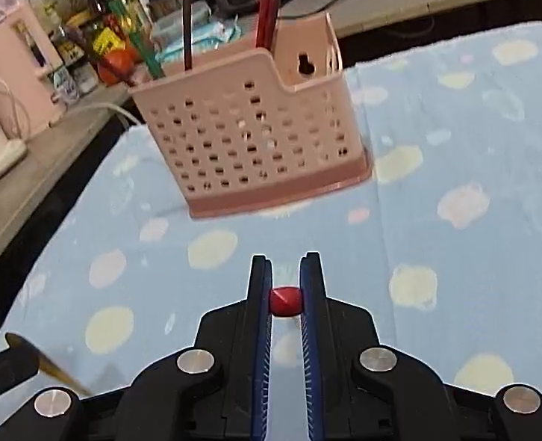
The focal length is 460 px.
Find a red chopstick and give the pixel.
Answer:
(284, 300)

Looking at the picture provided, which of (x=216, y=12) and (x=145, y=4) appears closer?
(x=216, y=12)

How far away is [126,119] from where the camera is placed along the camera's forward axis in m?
0.811

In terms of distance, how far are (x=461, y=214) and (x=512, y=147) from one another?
9.4 centimetres

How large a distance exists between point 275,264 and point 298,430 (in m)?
0.148

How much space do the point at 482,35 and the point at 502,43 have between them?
4.7 centimetres

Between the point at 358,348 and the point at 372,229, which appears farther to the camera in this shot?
the point at 372,229

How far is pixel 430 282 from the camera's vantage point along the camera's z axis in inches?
11.78

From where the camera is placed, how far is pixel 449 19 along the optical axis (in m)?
0.763

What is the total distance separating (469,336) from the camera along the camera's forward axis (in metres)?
0.257

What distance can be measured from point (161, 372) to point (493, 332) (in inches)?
9.27

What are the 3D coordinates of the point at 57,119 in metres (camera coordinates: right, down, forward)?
(-0.437, -0.194, 0.855)

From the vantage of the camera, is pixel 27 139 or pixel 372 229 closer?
pixel 372 229

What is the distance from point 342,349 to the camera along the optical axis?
85mm

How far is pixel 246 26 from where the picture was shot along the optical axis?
3.079 ft

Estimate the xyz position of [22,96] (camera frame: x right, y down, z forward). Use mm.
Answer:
(-494, -229, 794)

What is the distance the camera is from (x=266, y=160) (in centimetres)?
41.1

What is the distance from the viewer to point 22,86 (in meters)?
0.791
